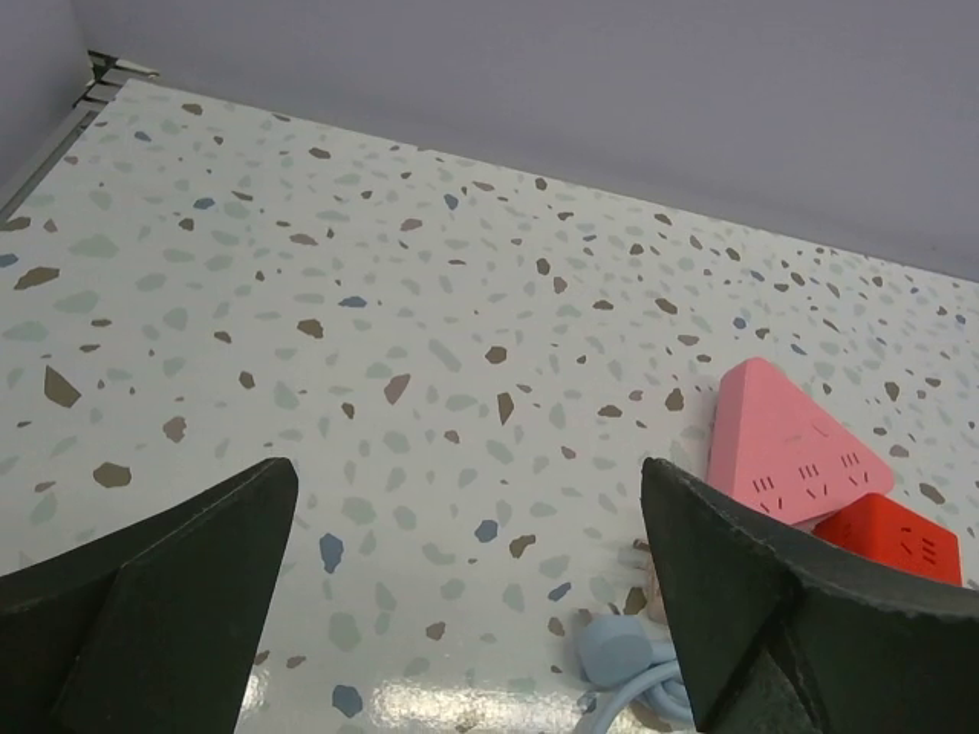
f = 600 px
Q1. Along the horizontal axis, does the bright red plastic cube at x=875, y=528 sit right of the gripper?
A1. Yes.

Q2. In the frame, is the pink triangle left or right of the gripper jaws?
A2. Right.

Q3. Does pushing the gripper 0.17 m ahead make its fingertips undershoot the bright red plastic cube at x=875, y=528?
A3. No.

